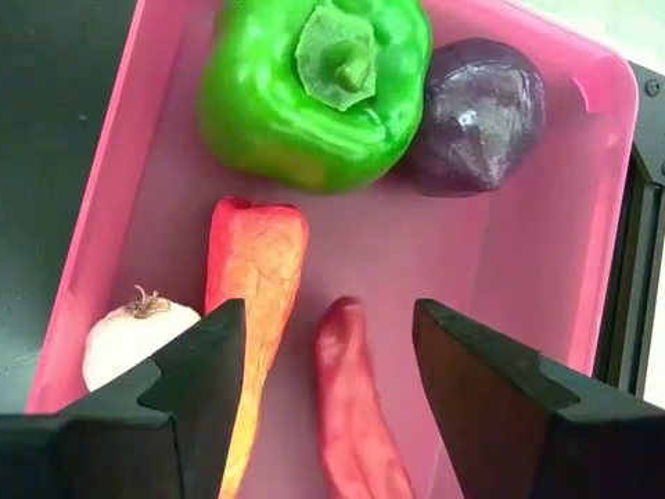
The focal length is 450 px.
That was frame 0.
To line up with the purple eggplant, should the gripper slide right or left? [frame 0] Right
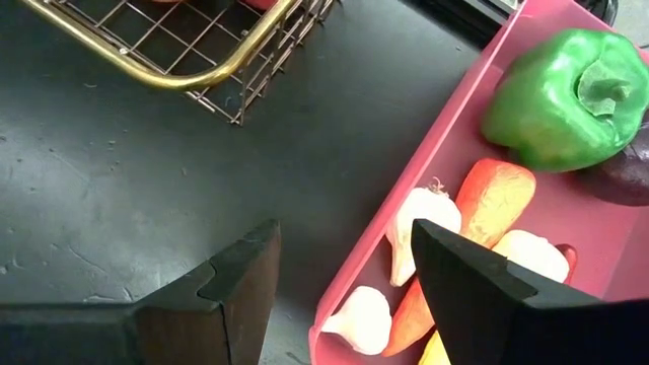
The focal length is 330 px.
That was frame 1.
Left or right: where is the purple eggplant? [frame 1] Right
